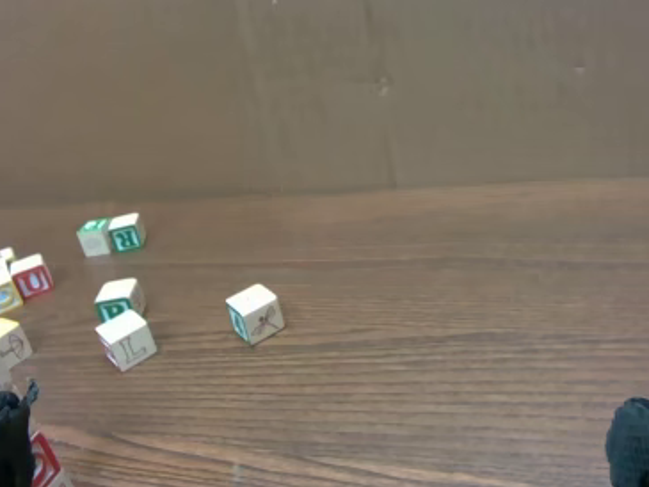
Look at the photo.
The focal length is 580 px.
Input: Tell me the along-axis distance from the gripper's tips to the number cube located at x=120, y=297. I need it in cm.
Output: 33.1 cm along the approach axis.
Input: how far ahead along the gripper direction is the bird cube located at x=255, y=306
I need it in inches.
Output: The bird cube located at x=255, y=306: 11.3 in.
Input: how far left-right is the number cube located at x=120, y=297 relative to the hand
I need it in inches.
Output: Probably 7.1 in to the left.
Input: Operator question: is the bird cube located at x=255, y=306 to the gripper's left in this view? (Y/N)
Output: Y
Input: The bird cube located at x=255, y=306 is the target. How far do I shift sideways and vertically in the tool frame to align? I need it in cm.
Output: Move 6.0 cm to the left and 16.7 cm down.
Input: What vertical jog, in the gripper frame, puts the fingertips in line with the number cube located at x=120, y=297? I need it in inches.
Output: Move 7.4 in down.
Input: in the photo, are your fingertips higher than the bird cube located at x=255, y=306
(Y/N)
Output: N.
